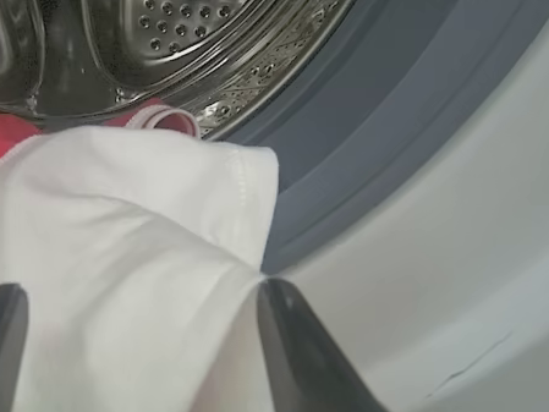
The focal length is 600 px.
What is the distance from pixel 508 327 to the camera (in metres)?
0.242

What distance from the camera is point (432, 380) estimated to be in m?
0.251

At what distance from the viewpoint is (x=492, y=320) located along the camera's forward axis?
0.243m

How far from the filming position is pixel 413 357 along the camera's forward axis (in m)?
0.250

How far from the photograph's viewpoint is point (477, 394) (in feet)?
0.825
